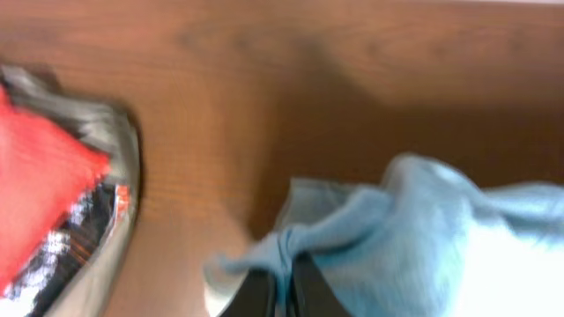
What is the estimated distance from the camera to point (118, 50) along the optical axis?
422 millimetres

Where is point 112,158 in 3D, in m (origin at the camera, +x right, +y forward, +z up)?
(-0.197, 0.325, 0.000)

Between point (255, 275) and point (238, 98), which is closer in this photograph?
point (255, 275)

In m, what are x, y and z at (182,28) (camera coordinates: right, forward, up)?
(-0.156, 0.436, 0.200)

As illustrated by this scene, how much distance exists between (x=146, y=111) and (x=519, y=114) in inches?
22.29

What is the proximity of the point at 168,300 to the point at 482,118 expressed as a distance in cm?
51.6

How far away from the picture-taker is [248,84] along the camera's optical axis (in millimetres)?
424

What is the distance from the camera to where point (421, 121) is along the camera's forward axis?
0.43 metres

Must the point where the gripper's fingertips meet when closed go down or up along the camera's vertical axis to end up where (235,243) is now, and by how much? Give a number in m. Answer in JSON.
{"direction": "down", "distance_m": 0.077}

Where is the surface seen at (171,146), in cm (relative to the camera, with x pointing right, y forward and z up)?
(-15.7, 39.6, 1.7)

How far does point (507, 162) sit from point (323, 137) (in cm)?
28.0

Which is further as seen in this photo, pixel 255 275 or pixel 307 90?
pixel 307 90

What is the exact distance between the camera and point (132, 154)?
0.36 m

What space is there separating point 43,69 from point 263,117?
1.060 ft

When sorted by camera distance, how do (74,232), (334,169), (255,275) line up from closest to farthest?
(255,275) → (74,232) → (334,169)

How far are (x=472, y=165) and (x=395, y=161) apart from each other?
119mm

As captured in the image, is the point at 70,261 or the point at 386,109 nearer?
the point at 70,261

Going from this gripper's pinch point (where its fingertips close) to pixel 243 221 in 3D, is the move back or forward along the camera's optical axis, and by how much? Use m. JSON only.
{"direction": "forward", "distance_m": 0.286}

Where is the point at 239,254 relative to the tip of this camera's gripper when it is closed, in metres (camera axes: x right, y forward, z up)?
(-0.058, 0.276, -0.090)

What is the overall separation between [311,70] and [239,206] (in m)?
0.23

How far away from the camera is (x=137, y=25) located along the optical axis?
432 millimetres

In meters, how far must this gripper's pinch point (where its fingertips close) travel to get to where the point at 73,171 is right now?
0.29

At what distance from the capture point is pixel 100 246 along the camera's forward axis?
1.037 feet

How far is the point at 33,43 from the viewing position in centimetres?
41.5

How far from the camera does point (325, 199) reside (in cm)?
38.7

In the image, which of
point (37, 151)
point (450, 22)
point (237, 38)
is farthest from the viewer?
point (450, 22)

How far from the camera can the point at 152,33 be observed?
0.43 m
